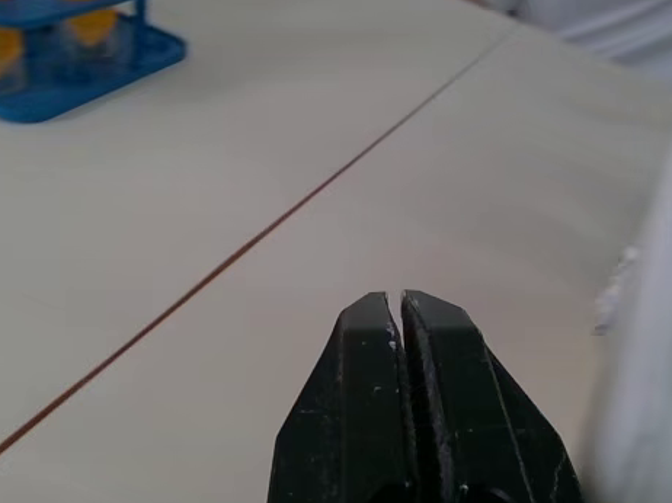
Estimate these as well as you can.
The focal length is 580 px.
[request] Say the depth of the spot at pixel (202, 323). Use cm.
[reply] 19.2 cm.
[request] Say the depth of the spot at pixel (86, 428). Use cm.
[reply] 15.4 cm.
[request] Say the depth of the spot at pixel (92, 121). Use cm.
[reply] 27.2 cm.
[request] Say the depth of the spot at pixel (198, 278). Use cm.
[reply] 20.8 cm.
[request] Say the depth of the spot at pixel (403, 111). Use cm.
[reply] 36.0 cm.
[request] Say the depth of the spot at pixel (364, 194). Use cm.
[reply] 27.5 cm.
